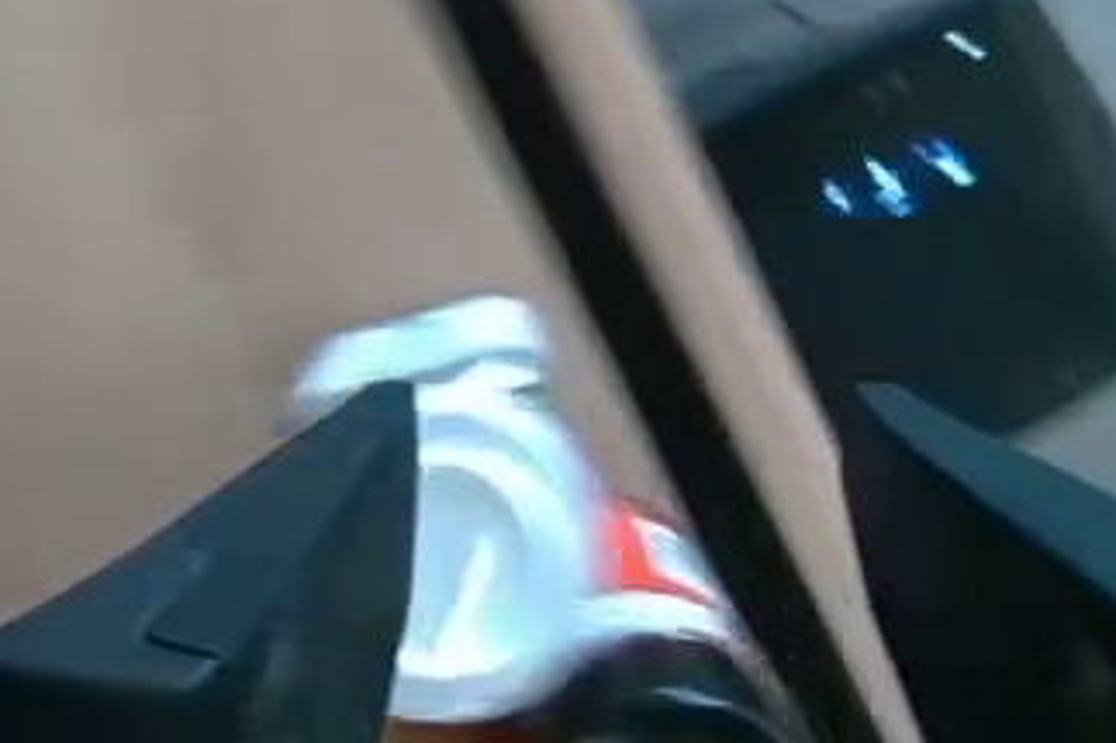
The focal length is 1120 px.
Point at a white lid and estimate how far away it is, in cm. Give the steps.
Location: (506, 478)
Opposite edges: (485, 716), (514, 403)
Size in pixels = sqrt((514 - 485)^2 + (716 - 403)^2) = 314 px
Real size ≈ 4.2 cm
Depth = focal length * real size / size in pixels = 1120 * 4.2 / 314 = 15.0 cm
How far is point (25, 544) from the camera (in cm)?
25.1
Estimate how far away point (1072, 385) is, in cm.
60.6
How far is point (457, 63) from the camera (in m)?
0.251
